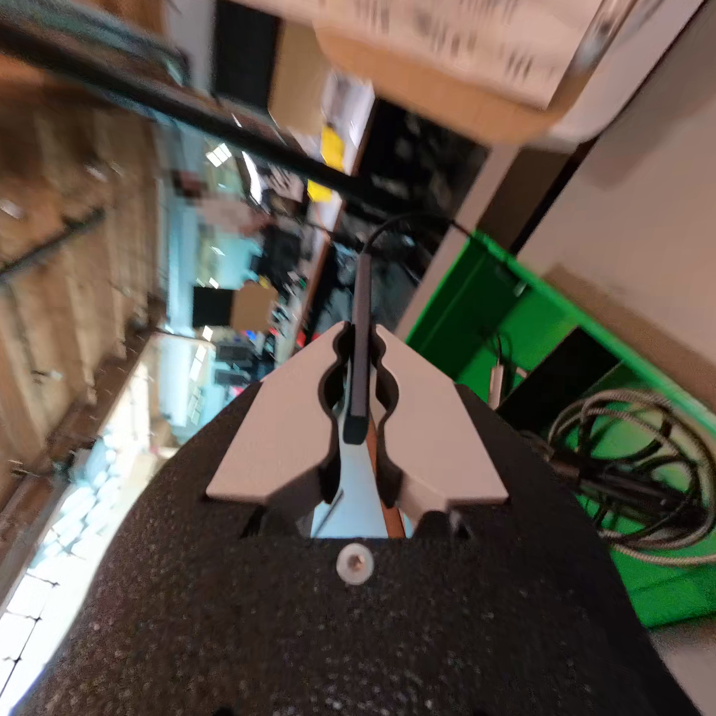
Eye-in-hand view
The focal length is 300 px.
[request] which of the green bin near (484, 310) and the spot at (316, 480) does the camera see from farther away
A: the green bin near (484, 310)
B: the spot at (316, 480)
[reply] A
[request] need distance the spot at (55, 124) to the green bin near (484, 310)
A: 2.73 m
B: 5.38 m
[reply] B
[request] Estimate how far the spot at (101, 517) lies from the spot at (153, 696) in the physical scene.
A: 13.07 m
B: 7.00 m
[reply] B
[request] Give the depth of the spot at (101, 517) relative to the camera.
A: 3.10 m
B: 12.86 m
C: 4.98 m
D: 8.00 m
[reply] C
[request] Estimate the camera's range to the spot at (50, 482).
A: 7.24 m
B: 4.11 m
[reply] B
